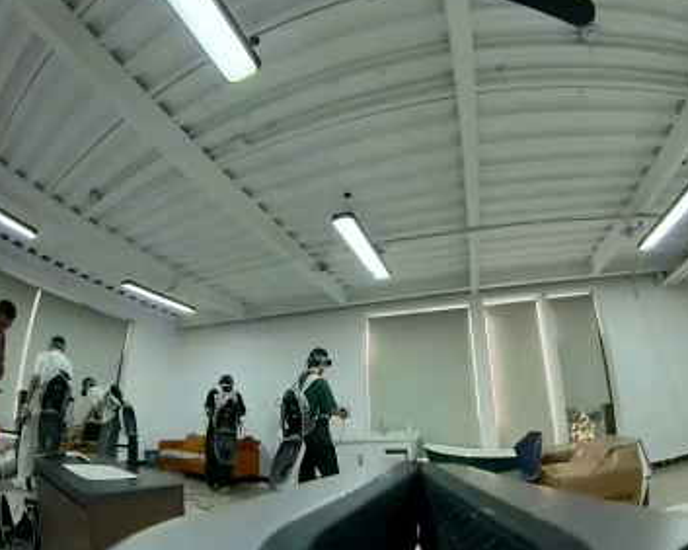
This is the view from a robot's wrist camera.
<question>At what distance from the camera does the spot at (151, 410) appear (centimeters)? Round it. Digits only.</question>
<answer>502</answer>
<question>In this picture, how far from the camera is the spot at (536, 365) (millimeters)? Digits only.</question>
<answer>3373</answer>
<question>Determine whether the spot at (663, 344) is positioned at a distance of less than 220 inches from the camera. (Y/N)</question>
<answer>Y.</answer>
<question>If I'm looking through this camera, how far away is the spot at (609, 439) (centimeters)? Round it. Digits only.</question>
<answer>168</answer>
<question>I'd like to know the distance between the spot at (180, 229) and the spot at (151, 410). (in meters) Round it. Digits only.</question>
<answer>3.94</answer>
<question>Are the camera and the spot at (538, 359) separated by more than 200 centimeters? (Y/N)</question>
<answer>Y.</answer>
